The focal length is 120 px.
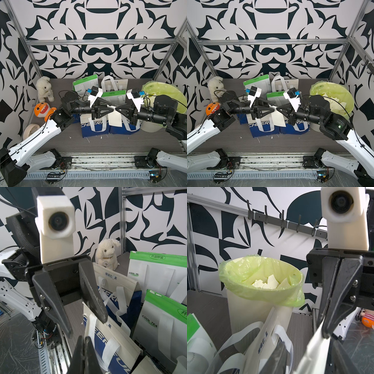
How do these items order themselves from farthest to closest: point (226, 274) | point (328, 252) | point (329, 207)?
point (226, 274), point (328, 252), point (329, 207)

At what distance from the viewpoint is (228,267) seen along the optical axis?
0.444m

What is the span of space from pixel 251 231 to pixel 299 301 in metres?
0.439

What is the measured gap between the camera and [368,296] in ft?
0.448

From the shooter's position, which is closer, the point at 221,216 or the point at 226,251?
the point at 221,216

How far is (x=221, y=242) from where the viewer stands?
0.726 m

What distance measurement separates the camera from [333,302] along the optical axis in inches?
4.19

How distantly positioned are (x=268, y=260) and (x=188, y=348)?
38.6 cm

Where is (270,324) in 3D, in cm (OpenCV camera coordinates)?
(-2.2, 10.7, 32.6)

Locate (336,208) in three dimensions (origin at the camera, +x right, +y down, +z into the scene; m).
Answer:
(0.056, -0.067, 0.110)

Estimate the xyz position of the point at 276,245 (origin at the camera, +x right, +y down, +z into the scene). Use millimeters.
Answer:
(-18, -176, 668)

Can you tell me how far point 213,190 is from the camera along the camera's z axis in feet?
2.051

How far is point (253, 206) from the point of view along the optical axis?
61.2 centimetres

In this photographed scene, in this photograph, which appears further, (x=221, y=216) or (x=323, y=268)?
(x=221, y=216)

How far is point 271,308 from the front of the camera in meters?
0.376

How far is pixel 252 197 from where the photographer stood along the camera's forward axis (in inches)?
23.55

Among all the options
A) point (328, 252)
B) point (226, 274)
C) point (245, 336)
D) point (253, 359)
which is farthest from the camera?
point (226, 274)

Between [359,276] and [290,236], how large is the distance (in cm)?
54.9

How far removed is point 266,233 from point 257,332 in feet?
1.560

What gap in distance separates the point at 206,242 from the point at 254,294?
1.795ft

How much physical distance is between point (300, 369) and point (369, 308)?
0.119 metres

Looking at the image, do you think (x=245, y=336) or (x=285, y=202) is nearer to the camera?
(x=245, y=336)

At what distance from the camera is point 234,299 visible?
39.5 cm
